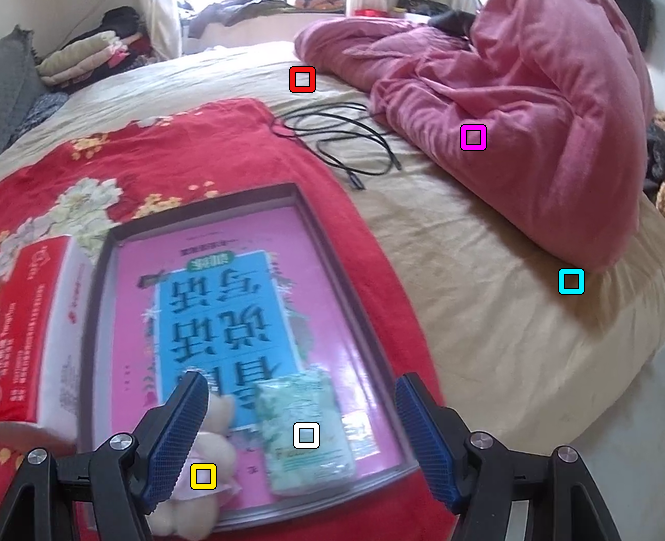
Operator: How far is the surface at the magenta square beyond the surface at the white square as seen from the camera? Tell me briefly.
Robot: 7.3 in.
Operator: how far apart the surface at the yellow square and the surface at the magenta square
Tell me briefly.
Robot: They're about 17.3 in apart.
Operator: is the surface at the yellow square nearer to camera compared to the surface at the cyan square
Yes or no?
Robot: Yes.
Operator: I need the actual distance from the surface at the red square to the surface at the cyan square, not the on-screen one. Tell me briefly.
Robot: 33.3 in
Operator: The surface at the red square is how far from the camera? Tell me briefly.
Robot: About 32.1 in from the camera.
